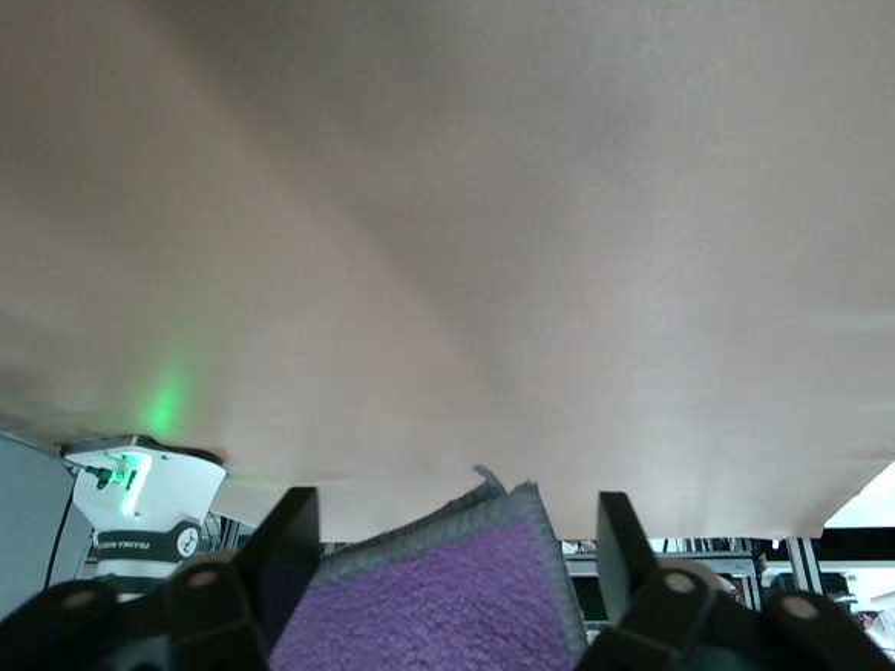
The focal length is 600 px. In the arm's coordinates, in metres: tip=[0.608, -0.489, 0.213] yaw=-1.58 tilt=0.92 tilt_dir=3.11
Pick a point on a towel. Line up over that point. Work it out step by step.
Towel: pixel (445, 596)
Where the gripper would land: (477, 56)
Offset right in the image ~ -0.001 m
Offset up in the image ~ 0.019 m, after correcting for the viewing angle (in raw pixels, the point is below the landing spot)
Image right, in the arm's axes = (cos(yaw), sin(yaw)) = (cos(-1.58), sin(-1.58)) = (-0.009, -1.000)
Image up, in the arm's axes = (-sin(yaw), cos(yaw)) = (1.000, -0.009)
Move = offset right * image right + offset up * image up = -0.001 * (-0.009, -1.000) + 0.019 * (1.000, -0.009) = (0.019, 0.001) m
New position = tip + move = (0.608, -0.489) + (0.019, 0.001) = (0.627, -0.488) m
Length of the move = sqrt(0.019**2 + 0.001**2) = 0.019 m
Lined up to begin with (within 0.02 m)? 0.019 < 0.02, so yes
